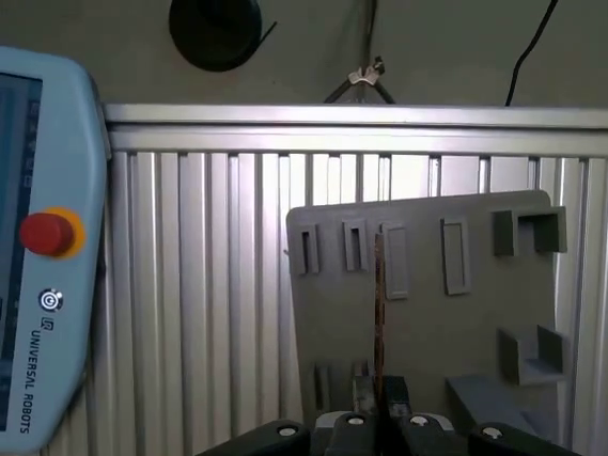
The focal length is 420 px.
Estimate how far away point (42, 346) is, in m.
0.306
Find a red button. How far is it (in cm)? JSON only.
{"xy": [46, 234], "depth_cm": 28.2}
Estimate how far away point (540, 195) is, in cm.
32.9
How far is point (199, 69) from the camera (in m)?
1.116
